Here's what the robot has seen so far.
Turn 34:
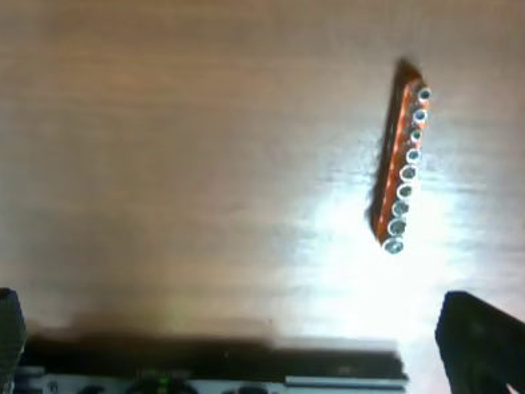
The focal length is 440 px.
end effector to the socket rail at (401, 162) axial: 7.0 inches
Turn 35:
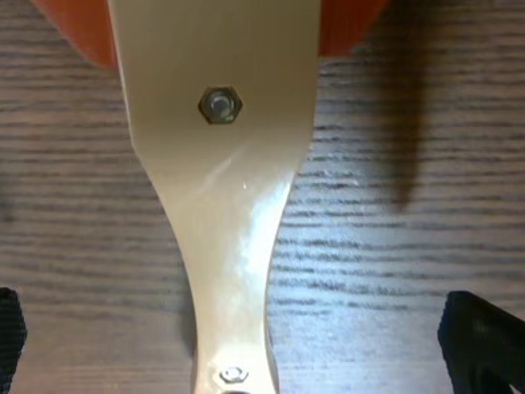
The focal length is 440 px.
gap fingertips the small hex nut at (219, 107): 1.8 inches
